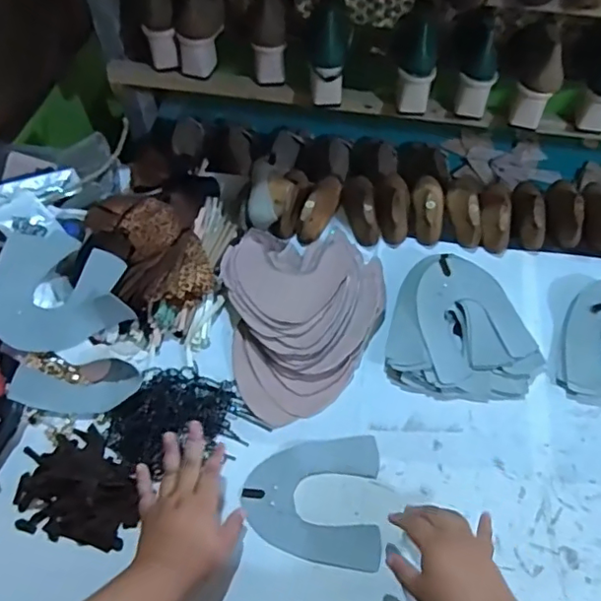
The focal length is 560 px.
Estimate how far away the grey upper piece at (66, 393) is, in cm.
73.0
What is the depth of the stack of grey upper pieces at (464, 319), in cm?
77.7
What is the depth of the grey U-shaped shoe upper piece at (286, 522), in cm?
68.1
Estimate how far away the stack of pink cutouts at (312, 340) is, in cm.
79.2
